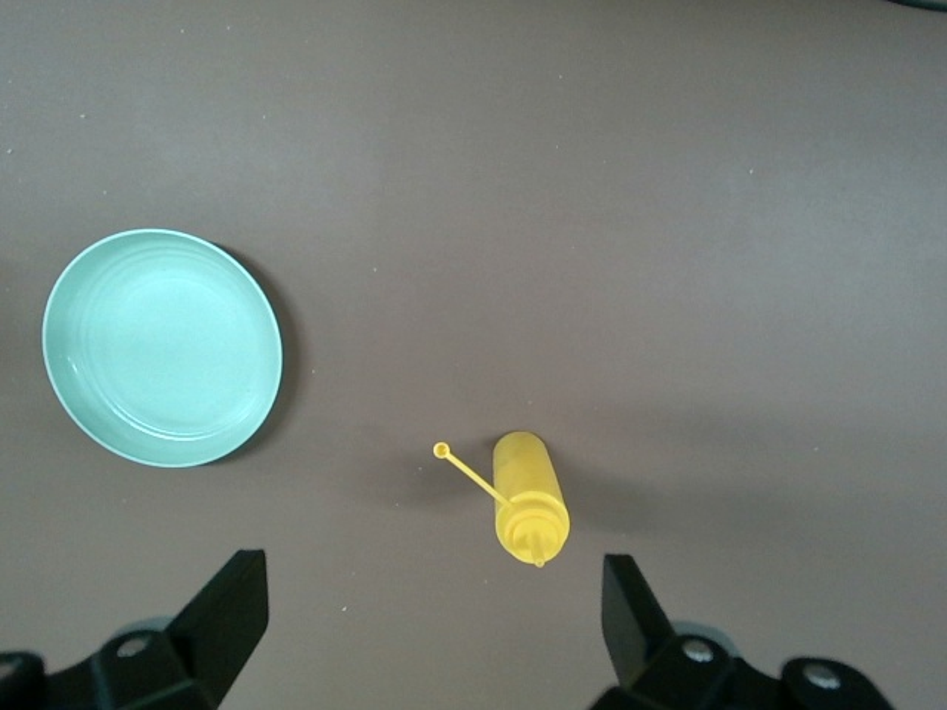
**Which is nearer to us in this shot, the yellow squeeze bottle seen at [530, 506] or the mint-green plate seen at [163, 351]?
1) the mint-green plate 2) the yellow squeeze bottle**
2

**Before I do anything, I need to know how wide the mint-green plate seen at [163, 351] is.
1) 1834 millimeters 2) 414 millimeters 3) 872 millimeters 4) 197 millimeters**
4

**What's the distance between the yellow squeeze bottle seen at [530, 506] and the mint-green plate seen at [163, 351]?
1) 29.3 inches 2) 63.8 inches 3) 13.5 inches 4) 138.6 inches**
3

